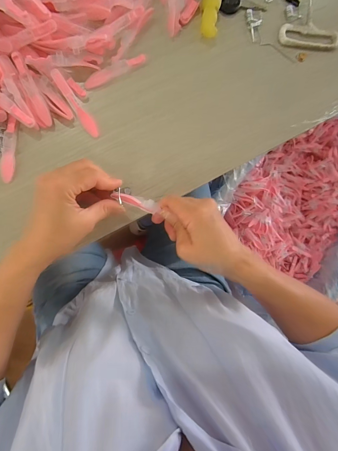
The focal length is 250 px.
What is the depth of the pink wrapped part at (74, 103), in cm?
29.0
